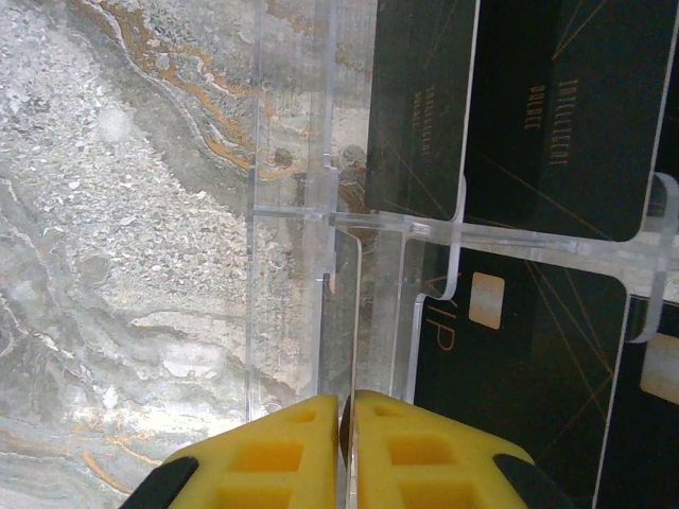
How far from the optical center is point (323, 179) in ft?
0.50

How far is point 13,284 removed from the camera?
0.16 m

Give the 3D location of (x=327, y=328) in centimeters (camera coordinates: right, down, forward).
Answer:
(-0.5, 2.8, 15.9)

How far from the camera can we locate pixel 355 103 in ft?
0.49

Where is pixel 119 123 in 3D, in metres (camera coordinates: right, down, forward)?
(-0.080, -0.048, 0.148)

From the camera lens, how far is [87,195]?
0.15 metres

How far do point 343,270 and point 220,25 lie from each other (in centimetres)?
9.7

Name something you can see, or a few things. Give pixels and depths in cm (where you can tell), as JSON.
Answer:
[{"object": "clear acrylic rack", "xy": [288, 212]}, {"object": "thin card", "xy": [355, 319], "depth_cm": 15.4}]

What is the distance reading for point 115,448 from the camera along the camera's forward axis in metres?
0.17

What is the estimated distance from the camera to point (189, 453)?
6.6 centimetres

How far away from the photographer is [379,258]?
5.93 inches

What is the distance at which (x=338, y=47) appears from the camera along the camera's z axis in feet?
0.48

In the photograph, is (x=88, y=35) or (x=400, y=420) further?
(x=88, y=35)

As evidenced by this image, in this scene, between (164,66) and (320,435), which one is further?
(164,66)

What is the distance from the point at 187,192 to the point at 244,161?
24 millimetres

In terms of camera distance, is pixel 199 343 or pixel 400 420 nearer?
pixel 400 420

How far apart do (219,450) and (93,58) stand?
0.14 m

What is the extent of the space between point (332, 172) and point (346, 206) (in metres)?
0.01
